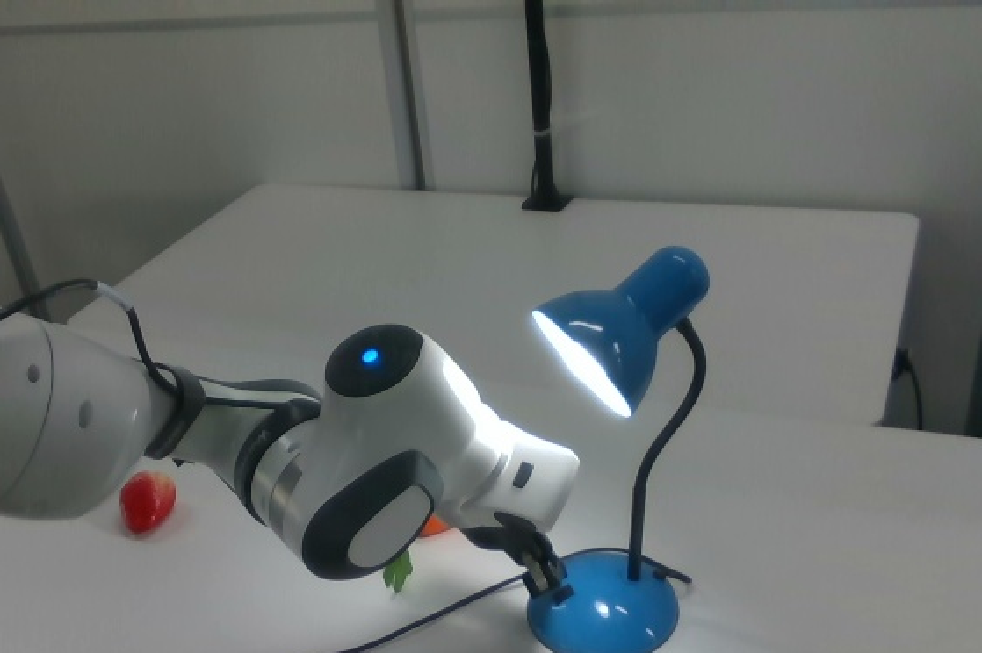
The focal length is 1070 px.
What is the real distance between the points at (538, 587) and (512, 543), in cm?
4.9
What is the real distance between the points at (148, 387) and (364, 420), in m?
0.16
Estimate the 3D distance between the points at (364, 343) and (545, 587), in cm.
28.0
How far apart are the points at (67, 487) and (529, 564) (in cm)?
43.0
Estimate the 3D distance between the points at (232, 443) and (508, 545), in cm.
23.9
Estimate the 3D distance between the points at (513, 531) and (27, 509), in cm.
40.4
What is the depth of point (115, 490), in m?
0.59
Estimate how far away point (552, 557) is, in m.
0.94
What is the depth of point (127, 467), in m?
0.58
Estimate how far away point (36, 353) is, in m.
0.55
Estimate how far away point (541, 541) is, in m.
0.91
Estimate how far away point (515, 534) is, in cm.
85.4
